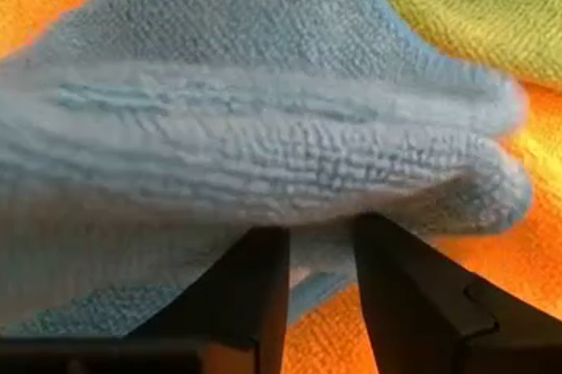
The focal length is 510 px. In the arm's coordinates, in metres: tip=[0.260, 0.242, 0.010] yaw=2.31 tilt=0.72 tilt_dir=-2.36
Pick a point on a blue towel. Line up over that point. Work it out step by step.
Blue towel: at (309, 217)
Spot straight below the gripper: (328, 230)
Gap right in the picture ≈ -0.005 m
Gap up in the picture ≈ -0.001 m
Picture right, in the arm's axes = (cos(yaw), sin(yaw)) = (cos(2.31), sin(2.31)) = (-0.674, 0.739)
Picture up, in the arm's axes = (-sin(yaw), cos(yaw)) = (-0.739, -0.674)
Move = gap right * picture right + gap up * picture up = -0.005 * (-0.674, 0.739) + (-0.001) * (-0.739, -0.674) = (0.004, -0.003) m
New position = tip + move = (0.260, 0.242) + (0.004, -0.003) = (0.264, 0.239) m
Length of the move = sqrt(0.004^2 + (-0.003)^2) = 0.005 m
Lined up to begin with (within 0.02 m)? 0.005 < 0.02, so yes
